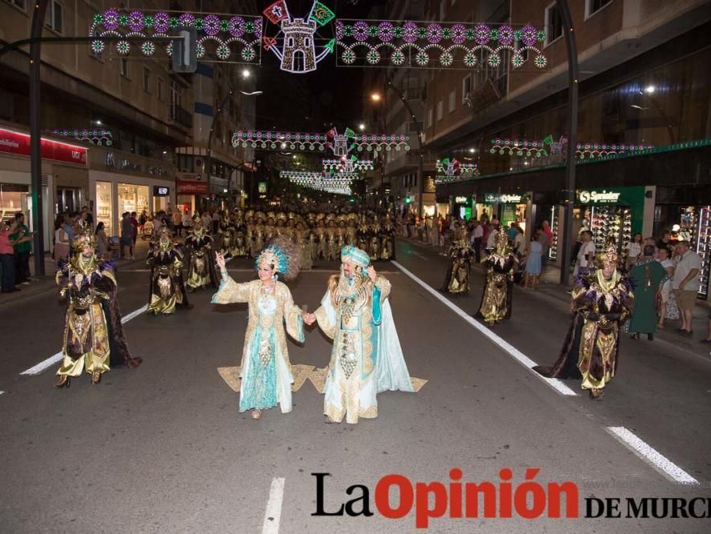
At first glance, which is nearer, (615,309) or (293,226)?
(615,309)

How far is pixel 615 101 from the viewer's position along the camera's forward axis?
729 inches

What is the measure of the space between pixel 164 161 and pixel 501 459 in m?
36.7

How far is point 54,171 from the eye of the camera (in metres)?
21.3

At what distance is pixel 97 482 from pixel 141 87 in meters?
28.7

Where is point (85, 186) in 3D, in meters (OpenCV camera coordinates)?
(-11.65, -3.48, 24.41)

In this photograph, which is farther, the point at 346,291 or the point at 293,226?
the point at 293,226

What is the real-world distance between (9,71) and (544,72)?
57.2 ft

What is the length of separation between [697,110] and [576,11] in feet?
20.1

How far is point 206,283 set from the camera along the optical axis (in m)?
14.3

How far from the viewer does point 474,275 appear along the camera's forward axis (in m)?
18.9

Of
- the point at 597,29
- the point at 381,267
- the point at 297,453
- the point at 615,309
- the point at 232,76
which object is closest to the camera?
the point at 297,453

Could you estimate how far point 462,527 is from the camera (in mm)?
3913

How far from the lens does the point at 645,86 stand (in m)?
16.9

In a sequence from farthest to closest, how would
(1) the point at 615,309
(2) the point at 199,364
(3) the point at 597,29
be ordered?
(3) the point at 597,29
(2) the point at 199,364
(1) the point at 615,309

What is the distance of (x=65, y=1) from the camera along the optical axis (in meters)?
20.6

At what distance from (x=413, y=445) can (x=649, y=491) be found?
1.84m

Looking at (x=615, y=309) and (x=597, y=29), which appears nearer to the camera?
(x=615, y=309)

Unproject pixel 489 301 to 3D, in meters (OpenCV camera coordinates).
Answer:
(2.49, 0.64, 10.73)

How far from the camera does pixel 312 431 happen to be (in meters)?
5.38

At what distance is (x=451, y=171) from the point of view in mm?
36428

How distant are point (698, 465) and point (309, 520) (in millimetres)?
3365

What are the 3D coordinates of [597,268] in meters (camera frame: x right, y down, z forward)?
(2.76, 0.02, 6.65)
